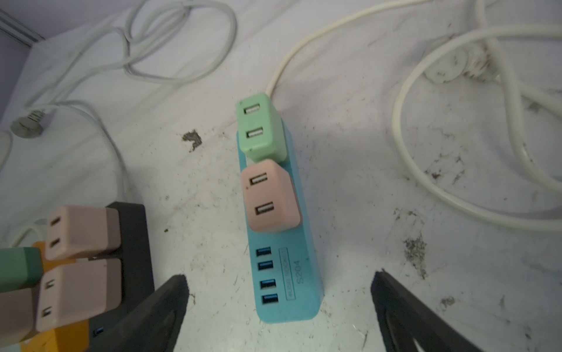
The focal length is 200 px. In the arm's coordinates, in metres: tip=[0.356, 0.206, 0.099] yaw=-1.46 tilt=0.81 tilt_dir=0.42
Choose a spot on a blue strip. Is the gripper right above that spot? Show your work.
Blue strip: at (289, 283)
Spot straight below the gripper: (299, 265)
Error right in the picture: about -0.008 m
Error up in the picture: about -0.011 m
Picture right, in the arm's axes = (cos(yaw), sin(yaw)) = (cos(-1.46), sin(-1.46)) = (0.111, -0.994)
Picture up, in the arm's axes = (-sin(yaw), cos(yaw)) = (0.994, 0.111)
Move = error right * picture right + error up * picture up = -0.008 * (0.111, -0.994) + (-0.011) * (0.994, 0.111) = (-0.012, 0.007) m
Goal = tip + move = (0.356, 0.206) + (-0.012, 0.007) = (0.344, 0.213) m
Length of the move = sqrt((-0.012)^2 + 0.007^2) = 0.014 m
Lined up (within 0.02 m)? 0.014 < 0.02, so yes
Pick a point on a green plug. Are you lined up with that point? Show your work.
Green plug: at (260, 128)
Spot straight below the gripper: (299, 265)
Error right in the picture: about -0.015 m
Error up in the picture: about 0.086 m
Picture right, in the arm's axes = (cos(yaw), sin(yaw)) = (cos(-1.46), sin(-1.46)) = (0.111, -0.994)
Picture up, in the arm's axes = (-sin(yaw), cos(yaw)) = (0.994, 0.111)
Move = error right * picture right + error up * picture up = -0.015 * (0.111, -0.994) + 0.086 * (0.994, 0.111) = (0.084, 0.024) m
Goal = tip + move = (0.356, 0.206) + (0.084, 0.024) = (0.440, 0.230) m
Length of the move = sqrt(0.084^2 + 0.024^2) = 0.087 m
Lined up (within 0.02 m)? 0.087 >= 0.02, so no
